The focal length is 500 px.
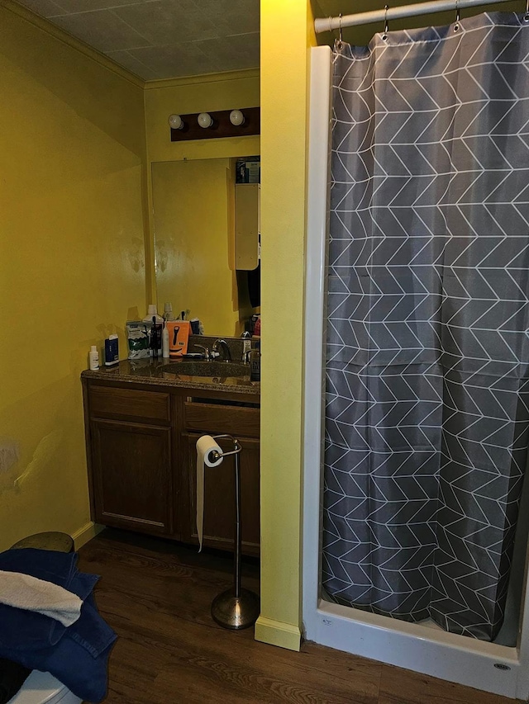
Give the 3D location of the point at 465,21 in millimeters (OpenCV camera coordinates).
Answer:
(564, -926, 1406)

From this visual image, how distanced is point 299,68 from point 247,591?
1953mm

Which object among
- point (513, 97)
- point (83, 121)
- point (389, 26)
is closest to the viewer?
point (513, 97)

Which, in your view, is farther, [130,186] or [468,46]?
[130,186]

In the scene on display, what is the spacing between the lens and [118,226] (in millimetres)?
2576

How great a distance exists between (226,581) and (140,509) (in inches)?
20.6

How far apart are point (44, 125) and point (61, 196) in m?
0.28

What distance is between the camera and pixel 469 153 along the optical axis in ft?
4.70

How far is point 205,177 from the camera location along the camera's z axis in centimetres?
266

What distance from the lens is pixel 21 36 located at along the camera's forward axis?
194 cm

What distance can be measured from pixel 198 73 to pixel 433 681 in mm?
2788

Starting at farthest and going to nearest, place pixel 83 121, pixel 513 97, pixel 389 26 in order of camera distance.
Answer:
pixel 83 121
pixel 389 26
pixel 513 97

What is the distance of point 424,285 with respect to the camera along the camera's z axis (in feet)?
5.18

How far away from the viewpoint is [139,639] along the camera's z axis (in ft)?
6.14

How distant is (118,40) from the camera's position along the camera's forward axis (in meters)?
2.18

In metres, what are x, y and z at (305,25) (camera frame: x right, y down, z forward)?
(0.12, -0.97, 1.49)

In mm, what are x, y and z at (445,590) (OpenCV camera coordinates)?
(618, 817, 1717)

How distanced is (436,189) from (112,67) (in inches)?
69.8

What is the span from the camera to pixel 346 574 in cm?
183

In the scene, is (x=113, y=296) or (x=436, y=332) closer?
(x=436, y=332)

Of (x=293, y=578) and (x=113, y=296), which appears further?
(x=113, y=296)

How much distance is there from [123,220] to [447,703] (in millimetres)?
2452

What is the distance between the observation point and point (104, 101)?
241 centimetres
